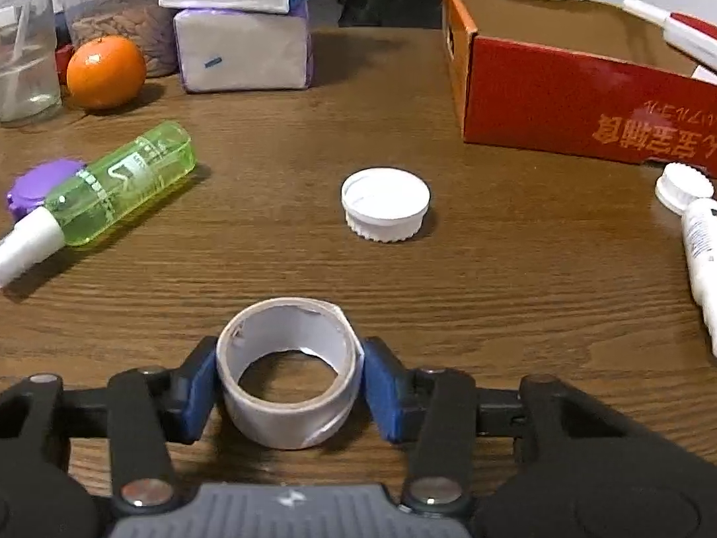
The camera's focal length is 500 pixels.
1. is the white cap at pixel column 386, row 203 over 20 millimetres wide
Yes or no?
Yes.
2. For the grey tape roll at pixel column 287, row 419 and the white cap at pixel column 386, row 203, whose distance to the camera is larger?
The white cap.
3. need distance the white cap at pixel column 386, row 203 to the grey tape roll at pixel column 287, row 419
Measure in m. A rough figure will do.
Around 0.12 metres.
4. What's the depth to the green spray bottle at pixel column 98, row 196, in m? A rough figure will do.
Around 0.22 metres.
